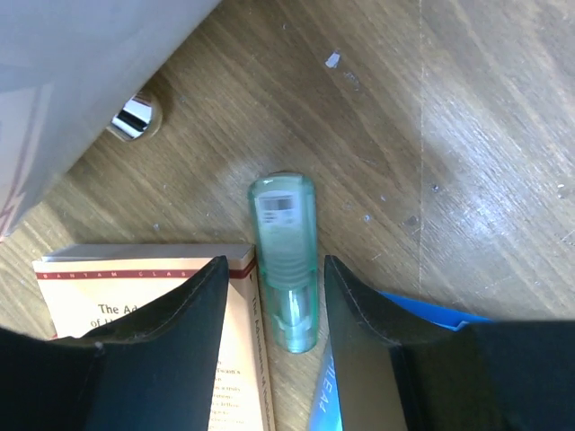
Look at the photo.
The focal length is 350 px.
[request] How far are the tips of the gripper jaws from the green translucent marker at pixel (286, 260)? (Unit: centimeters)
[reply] 0.5
